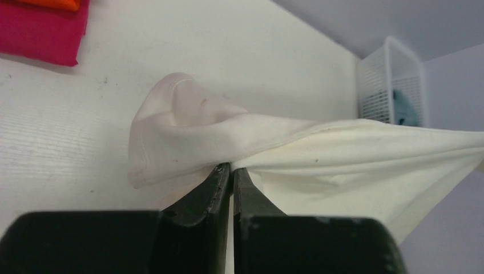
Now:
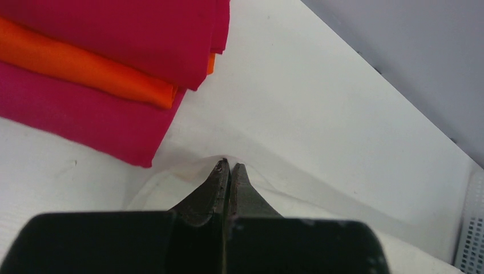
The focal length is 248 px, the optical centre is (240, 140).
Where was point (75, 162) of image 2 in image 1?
[9, 75]
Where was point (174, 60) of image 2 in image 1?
out of view
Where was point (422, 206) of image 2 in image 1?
[323, 90]
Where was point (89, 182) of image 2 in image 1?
[28, 91]
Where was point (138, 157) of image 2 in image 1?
[62, 55]
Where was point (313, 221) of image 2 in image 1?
on the gripper
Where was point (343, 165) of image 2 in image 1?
[246, 62]
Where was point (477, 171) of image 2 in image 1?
[360, 61]
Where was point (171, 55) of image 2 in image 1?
out of view
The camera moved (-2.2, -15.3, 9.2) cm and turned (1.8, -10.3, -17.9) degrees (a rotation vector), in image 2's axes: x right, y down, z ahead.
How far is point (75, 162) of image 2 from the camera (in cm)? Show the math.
Same point in image 1: (9, 75)
Lens distortion: small
Corrected for the turn = (9, 75) rotated by (-1.8, 10.3, 17.9) degrees = (107, 38)
Shift in y = 38 - 162 = -124 px
Pixels from centre = 38 - 140 = -102 px
Depth = (focal length * move down - pixels from centre * move ahead) / shift = (248 * (-15.3) - (-102) * 9.2) / (-124) = (-3794.4 - (-938.4)) / (-124) = -2856 / (-124) = 23.0 cm
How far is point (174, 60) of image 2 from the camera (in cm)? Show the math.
Same point in image 1: out of view, so can't triangulate
Estimated depth: about 18.7 cm
